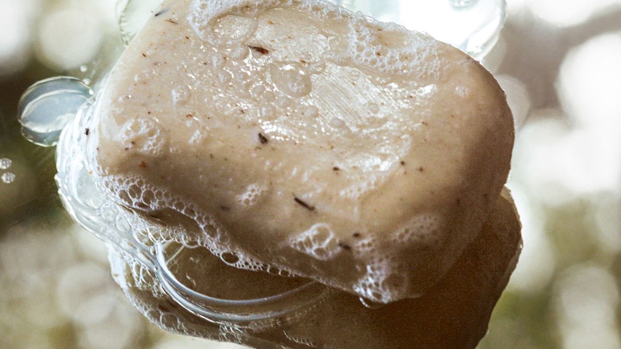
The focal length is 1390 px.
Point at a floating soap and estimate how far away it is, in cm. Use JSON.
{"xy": [302, 139], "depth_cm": 27.1}
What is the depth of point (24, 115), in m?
0.33
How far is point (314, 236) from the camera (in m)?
0.27
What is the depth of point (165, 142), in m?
0.27
